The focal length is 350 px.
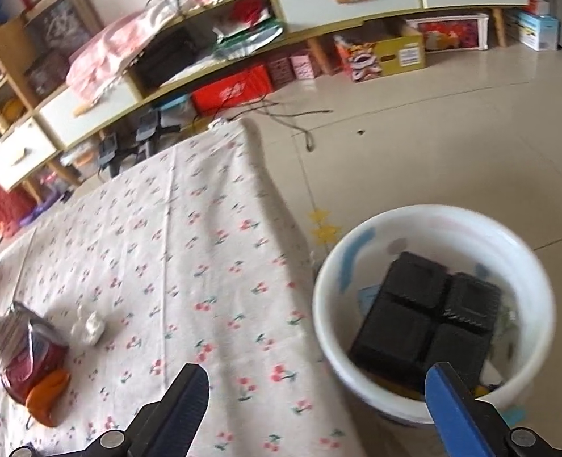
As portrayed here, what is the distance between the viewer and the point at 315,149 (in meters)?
0.916

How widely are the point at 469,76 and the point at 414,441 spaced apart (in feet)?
3.695

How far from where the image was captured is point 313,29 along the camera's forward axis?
1033mm

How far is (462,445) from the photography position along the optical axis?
0.068 meters

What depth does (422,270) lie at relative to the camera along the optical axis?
0.931 feet

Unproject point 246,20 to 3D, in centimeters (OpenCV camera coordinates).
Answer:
(-13.6, -71.9, 105.1)

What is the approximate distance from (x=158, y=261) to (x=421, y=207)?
10.15 inches

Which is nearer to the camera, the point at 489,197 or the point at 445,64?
the point at 489,197

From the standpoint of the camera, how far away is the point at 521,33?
1.078 m

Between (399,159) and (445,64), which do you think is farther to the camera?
(445,64)

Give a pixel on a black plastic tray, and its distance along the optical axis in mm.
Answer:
(430,321), 256 mm

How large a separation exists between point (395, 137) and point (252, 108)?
550 millimetres

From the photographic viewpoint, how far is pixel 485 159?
0.720 meters

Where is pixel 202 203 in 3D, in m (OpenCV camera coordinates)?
(-0.085, -0.028, 0.372)

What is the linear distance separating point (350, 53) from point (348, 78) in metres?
0.118

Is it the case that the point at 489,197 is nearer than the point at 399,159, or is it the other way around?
the point at 489,197

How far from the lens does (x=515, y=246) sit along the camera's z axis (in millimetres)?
244

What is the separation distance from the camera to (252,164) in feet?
1.318
